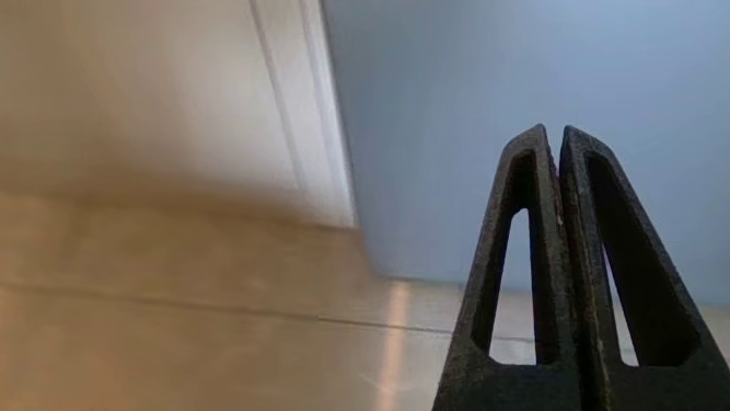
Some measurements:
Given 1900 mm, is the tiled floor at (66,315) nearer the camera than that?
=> yes
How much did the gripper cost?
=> The photo doesn't show the gripper's price, so I can't tell.
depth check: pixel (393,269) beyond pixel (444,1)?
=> yes
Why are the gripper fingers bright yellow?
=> The gripper fingers aren't yellow; they are black or very dark grey.
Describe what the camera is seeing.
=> The view is tilted and somewhat blurry, showing a beige floor with a dark line across it and a faint streak of light. Above the floor are a pale panel with white trim on the left and a plain blue-grey surface on the right. A pair of dark gripper fingers with open slots rises from the bottom right, with the tips close together.
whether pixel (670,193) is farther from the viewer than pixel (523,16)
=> yes
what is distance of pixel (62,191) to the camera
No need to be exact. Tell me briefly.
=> The depth is 1233 mm.
